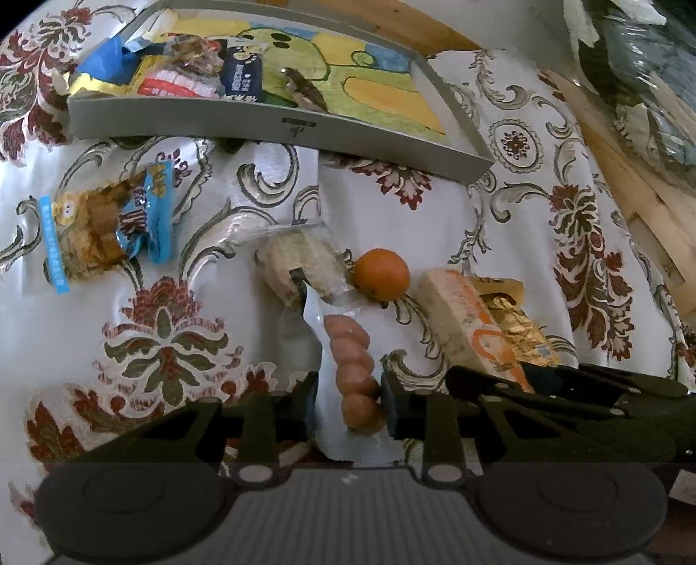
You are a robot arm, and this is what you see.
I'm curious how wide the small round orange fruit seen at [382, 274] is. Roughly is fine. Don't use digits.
four centimetres
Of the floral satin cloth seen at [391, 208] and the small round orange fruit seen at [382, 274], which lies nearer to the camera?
the small round orange fruit
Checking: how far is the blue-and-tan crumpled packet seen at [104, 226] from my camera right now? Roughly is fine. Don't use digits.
fourteen centimetres
